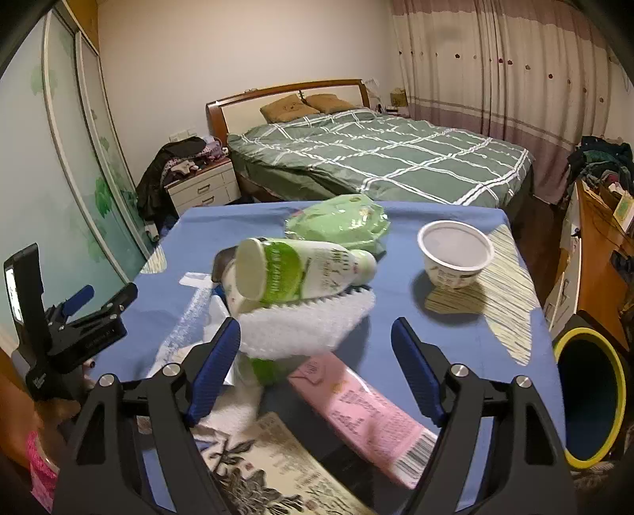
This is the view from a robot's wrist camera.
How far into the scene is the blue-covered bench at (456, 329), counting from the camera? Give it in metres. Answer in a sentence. From the lens, the blue-covered bench at (456, 329) is about 0.215 m away.
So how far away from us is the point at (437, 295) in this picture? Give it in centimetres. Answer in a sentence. The distance from the camera to the point at (437, 295) is 25.2 cm.
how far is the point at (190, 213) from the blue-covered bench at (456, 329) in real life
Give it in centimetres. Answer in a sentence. The actual distance between the blue-covered bench at (456, 329) and the point at (190, 213) is close to 50.5 cm.
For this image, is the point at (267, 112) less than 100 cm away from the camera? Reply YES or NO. NO
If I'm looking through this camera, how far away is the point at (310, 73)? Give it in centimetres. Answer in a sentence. Along the camera's viewing axis, the point at (310, 73) is 208.2 cm out.
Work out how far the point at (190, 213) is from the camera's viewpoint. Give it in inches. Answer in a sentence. The distance between the lens and the point at (190, 213) is 18.1 in.
